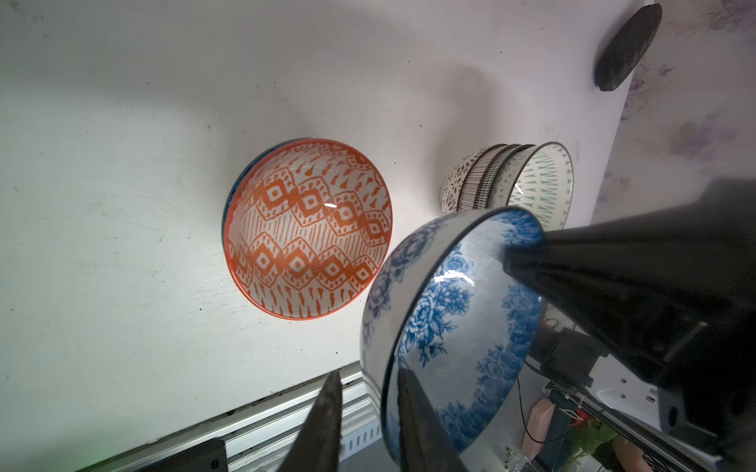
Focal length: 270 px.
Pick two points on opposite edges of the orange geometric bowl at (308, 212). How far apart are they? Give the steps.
Real size ≈ 11.9 cm
Edge pixels: (223, 229), (391, 229)
Size in the image = 391 - 223 = 168 px
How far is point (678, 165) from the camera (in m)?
0.549
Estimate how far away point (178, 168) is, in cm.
18.7
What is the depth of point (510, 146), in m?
0.259
